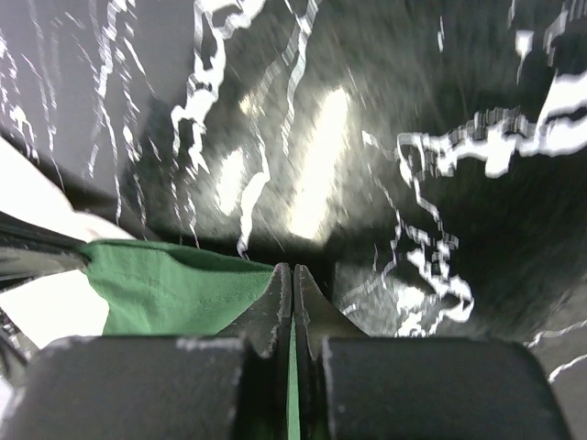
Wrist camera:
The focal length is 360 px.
Between the surface at 188,264 and the surface at 517,254, what's closest to the camera?
The surface at 517,254
Find the depth of the surface at 256,91. Use metres. Round it.
Approx. 0.15 m
Any idea how far the surface at 256,91 is from the surface at 517,254 in metres? Round it.
Approx. 0.12 m
What's farther from the viewpoint: the surface at 228,355 or the surface at 304,194?
The surface at 304,194
